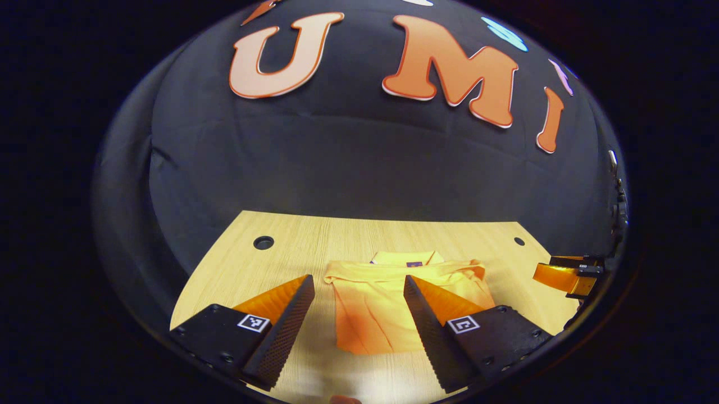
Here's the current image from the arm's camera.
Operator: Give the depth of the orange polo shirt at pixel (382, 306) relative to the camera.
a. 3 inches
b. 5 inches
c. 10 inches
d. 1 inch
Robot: c.
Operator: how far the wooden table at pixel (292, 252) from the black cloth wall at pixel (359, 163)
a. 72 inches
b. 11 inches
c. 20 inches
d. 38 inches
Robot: b.
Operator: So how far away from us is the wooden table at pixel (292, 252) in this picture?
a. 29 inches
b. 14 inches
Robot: b.
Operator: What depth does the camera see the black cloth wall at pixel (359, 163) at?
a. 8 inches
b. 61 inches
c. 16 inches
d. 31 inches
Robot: c.
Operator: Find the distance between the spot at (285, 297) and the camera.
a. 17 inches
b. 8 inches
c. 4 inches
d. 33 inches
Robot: c.
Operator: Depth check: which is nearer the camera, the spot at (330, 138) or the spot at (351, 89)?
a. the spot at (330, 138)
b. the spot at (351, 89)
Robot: b.
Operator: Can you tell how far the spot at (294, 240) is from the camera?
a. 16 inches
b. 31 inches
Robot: a.
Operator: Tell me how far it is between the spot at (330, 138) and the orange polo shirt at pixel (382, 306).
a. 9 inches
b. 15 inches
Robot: b.
